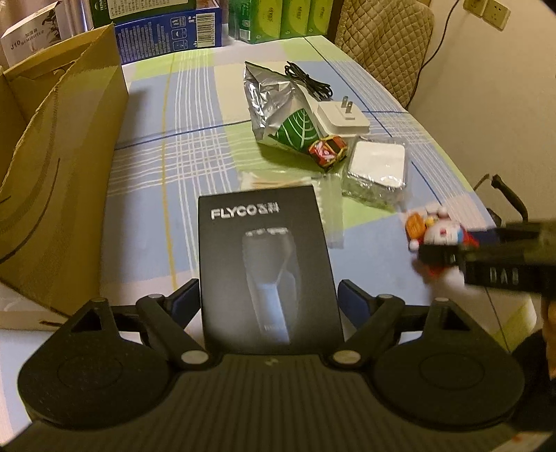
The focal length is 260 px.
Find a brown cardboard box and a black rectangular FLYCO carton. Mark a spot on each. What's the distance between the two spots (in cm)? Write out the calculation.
Brown cardboard box: pixel (64, 99), depth ≈ 13.6 cm
Black rectangular FLYCO carton: pixel (269, 294), depth ≈ 13.3 cm
Offset across the image ≈ 20.7 cm
Depth offset = 13.6 - 13.3 = 0.3 cm
Straight-line distance = sqrt(offset across the image^2 + depth offset^2) = sqrt(20.7^2 + 0.3^2) = 20.7 cm
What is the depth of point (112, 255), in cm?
19.9
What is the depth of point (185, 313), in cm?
11.2
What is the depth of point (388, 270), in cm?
21.6
